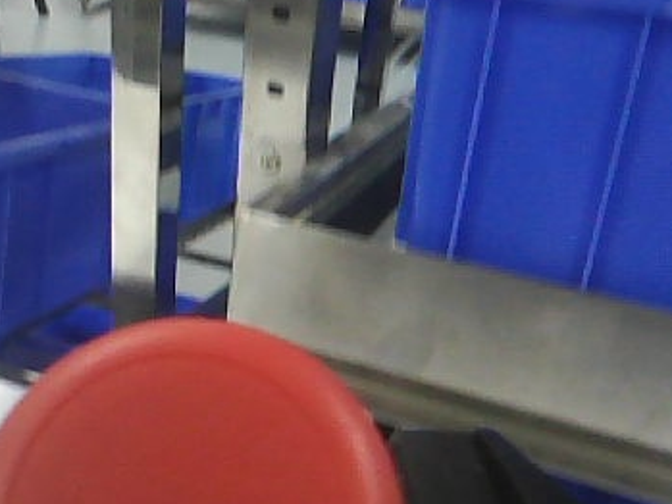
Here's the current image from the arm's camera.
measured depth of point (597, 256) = 48.7 centimetres
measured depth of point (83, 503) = 8.2 centimetres
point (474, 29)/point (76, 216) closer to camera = point (474, 29)
